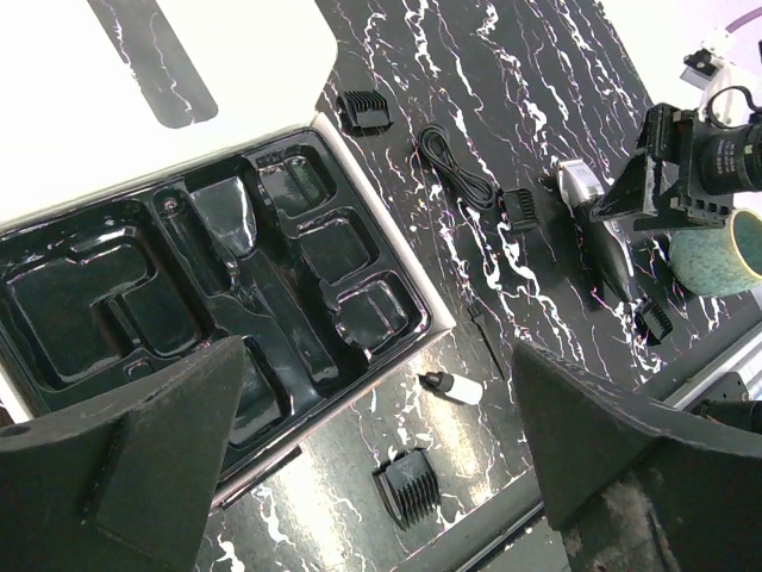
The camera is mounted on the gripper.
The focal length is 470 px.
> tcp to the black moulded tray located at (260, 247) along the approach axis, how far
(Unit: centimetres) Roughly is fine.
around 16 cm
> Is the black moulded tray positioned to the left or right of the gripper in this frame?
left
